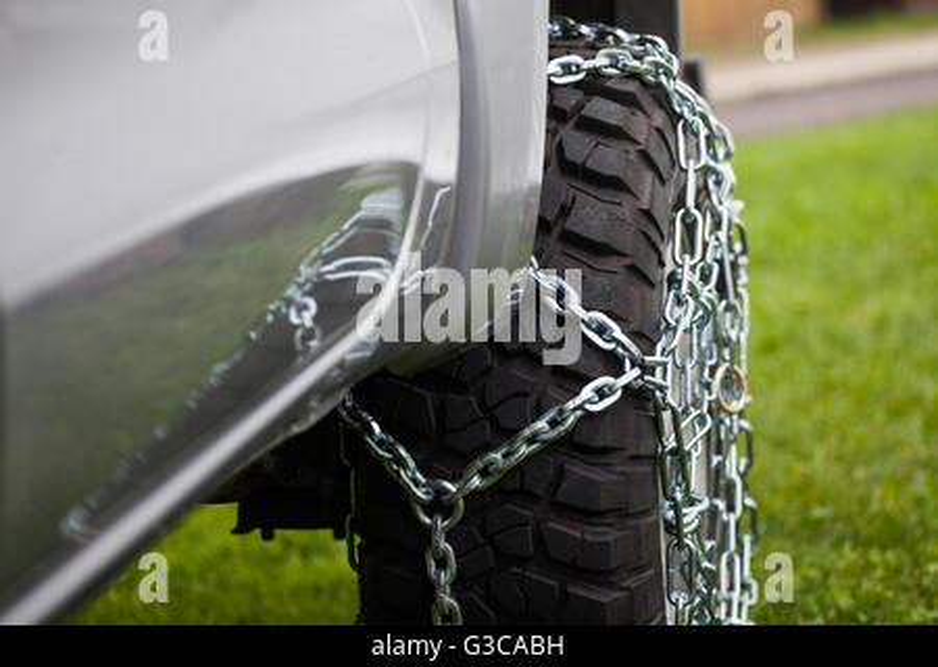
**Question:** camera to the snow chain seen at [665, 378] distance pls
(Unit: m) Answer in JSON.
**Answer:** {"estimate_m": 1.86}

**Question:** I want to know how far the wheel is from the camera. (Unit: m) Answer in JSON.
**Answer:** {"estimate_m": 1.83}

**Question:** I'm wondering whether the snow chain seen at [665, 378] is less wide than 0.5 metres. Answer in JSON.
**Answer:** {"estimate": true}

**Question:** Can the hand, opened 0.6 metres, get around the wheel? Answer in JSON.
**Answer:** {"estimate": true}

